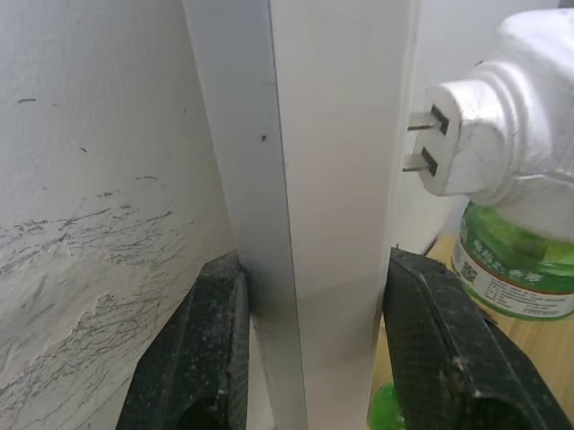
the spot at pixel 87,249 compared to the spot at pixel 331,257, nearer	spot at pixel 331,257
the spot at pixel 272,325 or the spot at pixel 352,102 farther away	spot at pixel 272,325
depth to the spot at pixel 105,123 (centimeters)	9.6
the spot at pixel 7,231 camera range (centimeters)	8.8
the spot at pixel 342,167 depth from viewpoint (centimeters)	7.0
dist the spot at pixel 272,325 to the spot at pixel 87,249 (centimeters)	4.9
